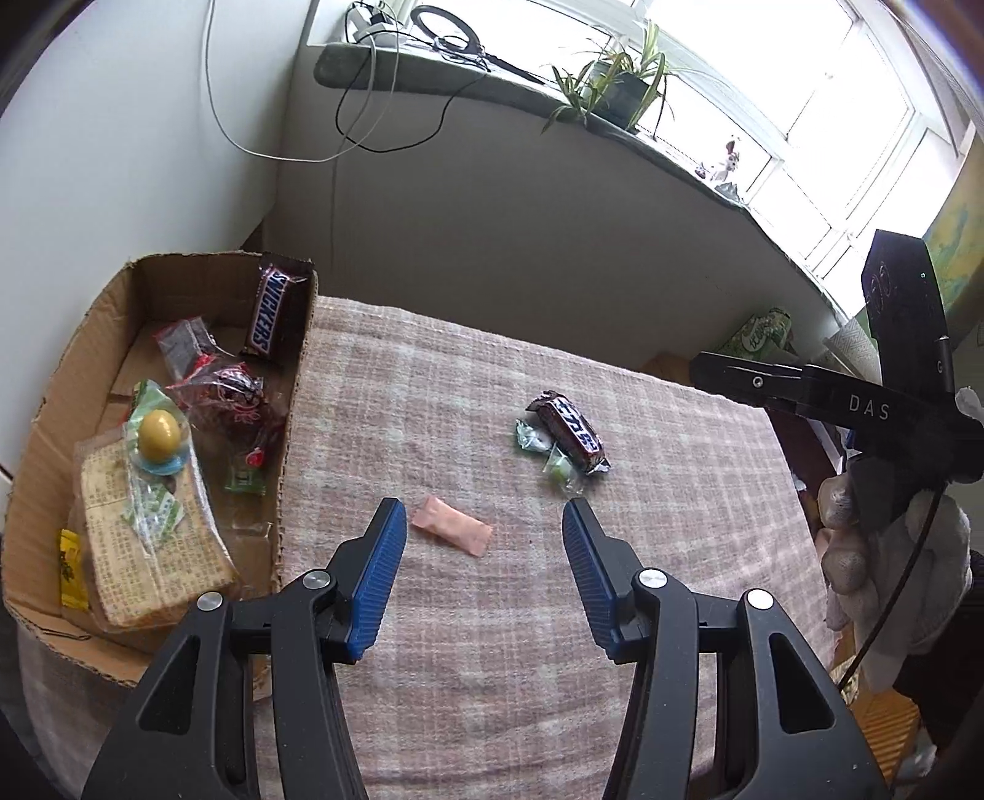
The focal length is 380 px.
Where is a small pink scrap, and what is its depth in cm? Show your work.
Location: (435, 517)
Endpoints: (419, 508), (488, 543)
Size in the image = √((488 - 419)² + (543 - 508)²) = 77 px
Physical size ≈ 4.8 cm
Distance from the camera = focal length × physical size / size in the image = 380 × 4.8 / 77 = 23.7 cm
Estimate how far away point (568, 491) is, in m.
0.272
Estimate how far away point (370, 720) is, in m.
0.141
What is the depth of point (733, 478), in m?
0.360
